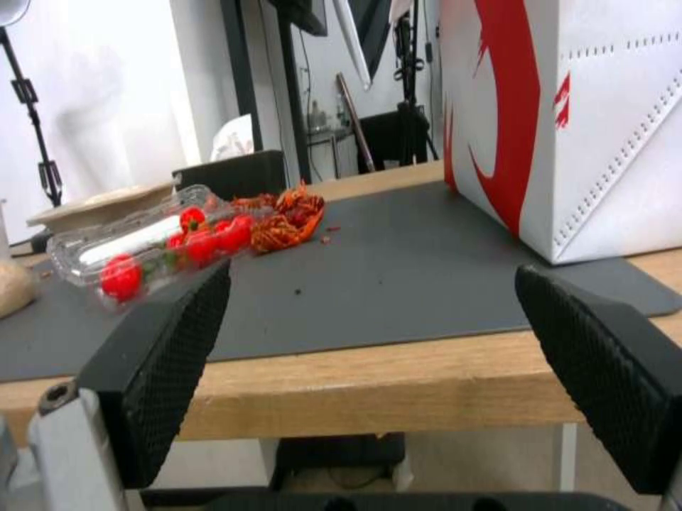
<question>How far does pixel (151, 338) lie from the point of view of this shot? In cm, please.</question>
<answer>8.1 cm</answer>
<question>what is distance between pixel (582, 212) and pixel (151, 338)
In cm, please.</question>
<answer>24.1 cm</answer>
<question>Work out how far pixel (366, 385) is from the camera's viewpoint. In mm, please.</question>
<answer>163 mm</answer>
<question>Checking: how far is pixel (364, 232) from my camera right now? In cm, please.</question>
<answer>38.3 cm</answer>
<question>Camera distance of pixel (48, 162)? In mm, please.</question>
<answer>797 mm</answer>
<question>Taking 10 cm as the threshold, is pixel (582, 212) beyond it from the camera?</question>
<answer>yes</answer>
